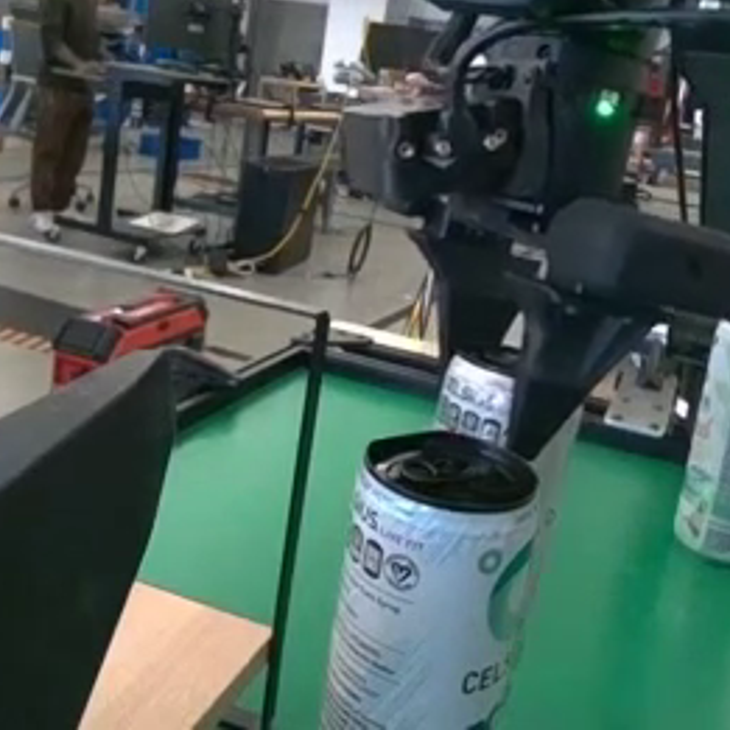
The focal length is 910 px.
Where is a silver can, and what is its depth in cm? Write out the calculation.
Location: (426, 627)
Endpoints: (341, 574), (523, 601)
Span in pixels = sqrt((523 - 341)^2 + (601 - 574)^2) = 184 px
Real span: about 5.5 cm
Depth = focal length * real span / span in pixels = 910 * 5.5 / 184 = 27.2 cm
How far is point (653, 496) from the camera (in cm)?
65.7
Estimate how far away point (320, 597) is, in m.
0.47
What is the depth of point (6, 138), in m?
5.47
